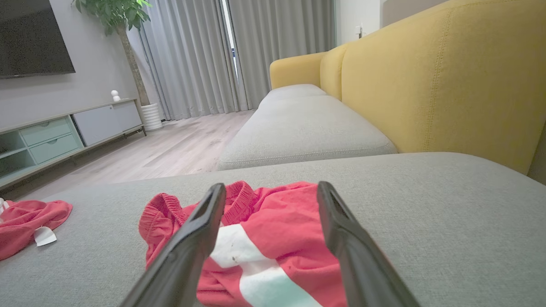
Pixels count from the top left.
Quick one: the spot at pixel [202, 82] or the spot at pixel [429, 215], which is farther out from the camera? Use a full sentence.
When the spot at pixel [429, 215] and the spot at pixel [202, 82] are compared by camera distance, the farther is the spot at pixel [202, 82].
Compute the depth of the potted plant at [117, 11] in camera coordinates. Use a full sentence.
The potted plant at [117, 11] has a depth from the camera of 2.72 m.
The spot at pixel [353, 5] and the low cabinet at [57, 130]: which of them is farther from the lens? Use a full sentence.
Ranking the spot at pixel [353, 5] and the low cabinet at [57, 130] by depth, the farther comes out as the spot at pixel [353, 5].
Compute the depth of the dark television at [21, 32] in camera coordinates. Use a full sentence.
Looking through the camera, the dark television at [21, 32] is about 1.84 m away.
